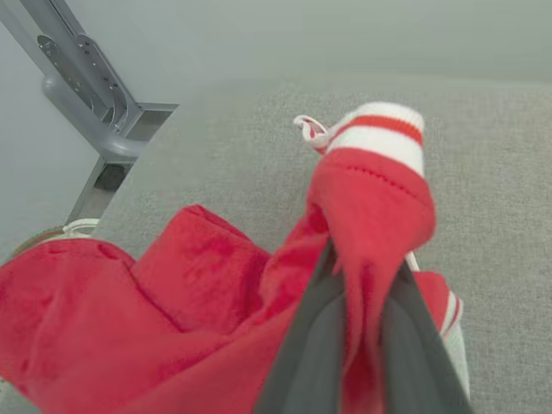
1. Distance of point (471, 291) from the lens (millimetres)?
About 191 mm.
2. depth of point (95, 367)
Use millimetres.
About 175 mm.
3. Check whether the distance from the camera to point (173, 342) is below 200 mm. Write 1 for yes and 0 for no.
1
